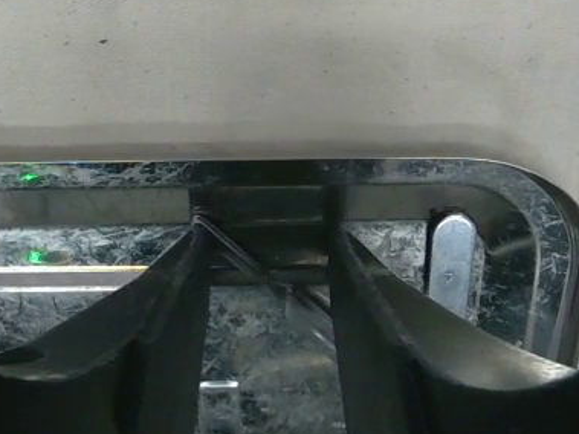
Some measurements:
depth of the spot at pixel (x=14, y=289)
Use millimeters.
Answer:
153mm
Guess how far the thin steel instrument at (x=262, y=265) is from the lens. Use millimeters.
Answer:
152mm
depth of the spot at pixel (x=552, y=34)
Use millimeters.
Answer:
128mm
what depth is the spot at pixel (x=2, y=240) at
Use millimeters.
Answer:
147mm
Quick one: the spot at pixel (x=361, y=225) or the spot at pixel (x=42, y=365), which is farther out from the camera?
Answer:
the spot at pixel (x=361, y=225)
Let me know the depth of the steel tray at (x=536, y=210). Use millimeters.
Answer:
146mm
depth from camera for the spot at pixel (x=51, y=64)
Use millimeters.
Answer:
127mm
